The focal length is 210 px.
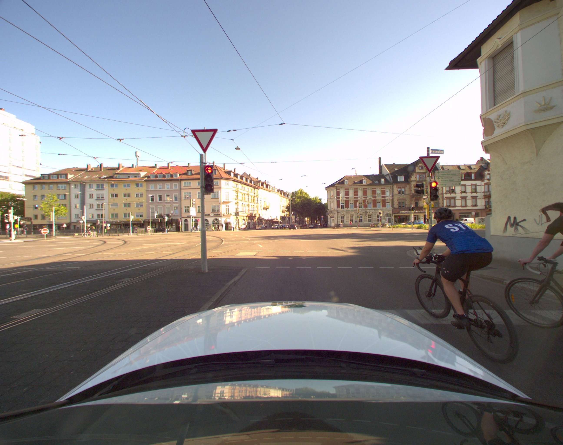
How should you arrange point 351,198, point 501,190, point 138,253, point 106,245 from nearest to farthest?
point 501,190
point 138,253
point 106,245
point 351,198

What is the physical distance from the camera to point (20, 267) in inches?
303

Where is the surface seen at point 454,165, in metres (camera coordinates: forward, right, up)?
(59.71, 47.87, 15.62)

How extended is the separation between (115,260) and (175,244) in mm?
6421

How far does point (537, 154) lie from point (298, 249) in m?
9.06

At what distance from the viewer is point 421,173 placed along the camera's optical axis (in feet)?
186

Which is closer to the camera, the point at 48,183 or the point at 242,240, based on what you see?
the point at 242,240

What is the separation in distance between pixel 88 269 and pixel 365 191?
193 feet

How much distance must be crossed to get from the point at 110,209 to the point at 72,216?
10.9 metres

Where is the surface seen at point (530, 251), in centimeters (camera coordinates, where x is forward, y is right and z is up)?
(294, 343, -42)

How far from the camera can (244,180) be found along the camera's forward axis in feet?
229

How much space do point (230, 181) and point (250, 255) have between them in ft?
175

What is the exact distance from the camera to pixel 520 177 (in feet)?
21.6

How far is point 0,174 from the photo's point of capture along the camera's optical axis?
72145mm

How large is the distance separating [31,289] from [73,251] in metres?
10.0

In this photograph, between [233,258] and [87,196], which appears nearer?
[233,258]

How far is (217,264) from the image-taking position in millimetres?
7349

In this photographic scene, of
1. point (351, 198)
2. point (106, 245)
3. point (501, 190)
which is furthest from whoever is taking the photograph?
point (351, 198)

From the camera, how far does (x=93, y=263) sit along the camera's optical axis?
8.00 meters

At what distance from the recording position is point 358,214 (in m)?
57.3

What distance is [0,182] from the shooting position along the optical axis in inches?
2835

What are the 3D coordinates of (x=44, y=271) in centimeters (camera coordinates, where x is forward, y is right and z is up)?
(673, -771, -158)

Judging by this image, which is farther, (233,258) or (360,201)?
(360,201)
